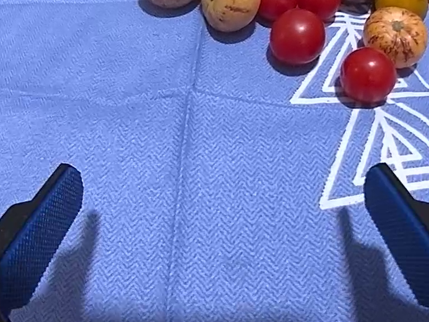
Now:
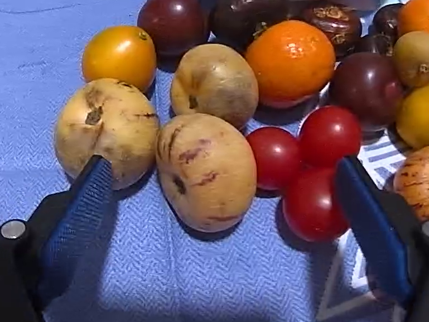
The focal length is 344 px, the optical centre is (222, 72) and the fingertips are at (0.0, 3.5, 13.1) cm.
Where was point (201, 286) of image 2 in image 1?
[213, 63]
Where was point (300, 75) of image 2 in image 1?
out of view
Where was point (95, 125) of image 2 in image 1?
out of view
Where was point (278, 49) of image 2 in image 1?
out of view
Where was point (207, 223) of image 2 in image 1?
[223, 12]
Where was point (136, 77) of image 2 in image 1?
out of view
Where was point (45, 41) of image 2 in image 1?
out of view
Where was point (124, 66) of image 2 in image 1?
out of view
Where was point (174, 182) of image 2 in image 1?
out of view
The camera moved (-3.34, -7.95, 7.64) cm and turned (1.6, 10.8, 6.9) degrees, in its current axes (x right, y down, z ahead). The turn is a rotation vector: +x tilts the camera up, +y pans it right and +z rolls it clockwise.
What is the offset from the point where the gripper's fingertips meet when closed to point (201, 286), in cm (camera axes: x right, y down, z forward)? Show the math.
Same point in image 1: (213, 63)
Lens distortion: too large to triangulate
Estimated depth ~ 11.5 cm
Right of the camera ~ -0.8 cm
Down from the camera ~ 8.3 cm
Offset = (right, down, depth) - fingertips = (-0.8, 8.3, 11.5) - (0.0, 3.5, 13.1) = (-0.8, 4.8, -1.6) cm
Would closing now pinch that exact spot? no
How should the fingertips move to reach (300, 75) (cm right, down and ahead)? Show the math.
Same point in image 1: out of view, so can't triangulate
Estimated depth ~ 14.9 cm
Right of the camera = (x - centre x) * depth / focal length = (300 - 222) * 14.9 / 344 = 3.4 cm
Down from the camera = (y - centre y) * depth / focal length = (75 - 72) * 14.9 / 344 = 0.1 cm
Offset = (right, down, depth) - fingertips = (3.4, 0.1, 14.9) - (0.0, 3.5, 13.1) = (3.4, -3.4, 1.8) cm
Would closing now pinch that exact spot? no
